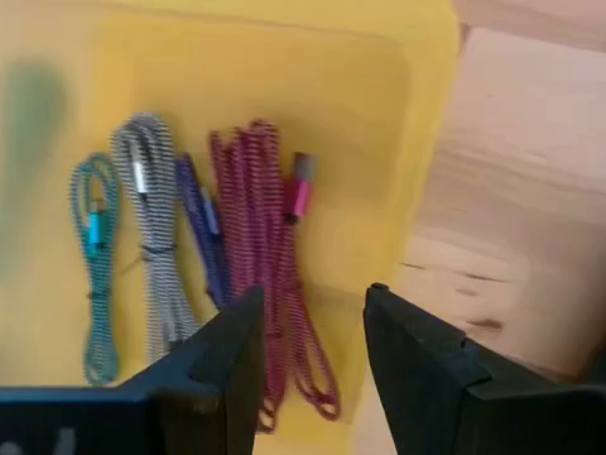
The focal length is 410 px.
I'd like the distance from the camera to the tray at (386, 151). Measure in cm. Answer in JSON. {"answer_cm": 19}
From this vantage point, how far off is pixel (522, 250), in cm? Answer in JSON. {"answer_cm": 19}
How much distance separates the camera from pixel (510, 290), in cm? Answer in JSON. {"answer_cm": 19}
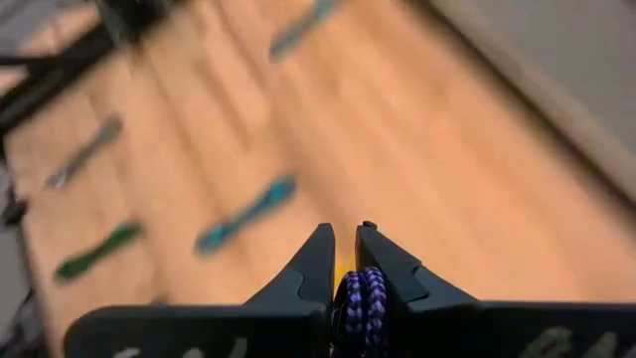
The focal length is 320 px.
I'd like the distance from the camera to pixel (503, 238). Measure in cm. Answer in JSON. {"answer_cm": 36}
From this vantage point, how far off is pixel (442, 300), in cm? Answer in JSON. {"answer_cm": 6}
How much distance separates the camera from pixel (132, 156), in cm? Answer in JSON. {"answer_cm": 53}
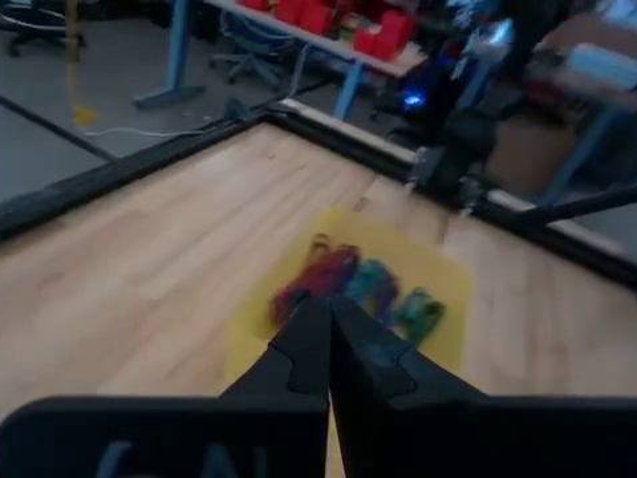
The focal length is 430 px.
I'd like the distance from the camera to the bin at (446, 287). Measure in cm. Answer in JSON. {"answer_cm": 58}
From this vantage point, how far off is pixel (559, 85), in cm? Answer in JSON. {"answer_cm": 208}
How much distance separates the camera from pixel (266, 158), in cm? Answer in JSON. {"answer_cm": 72}
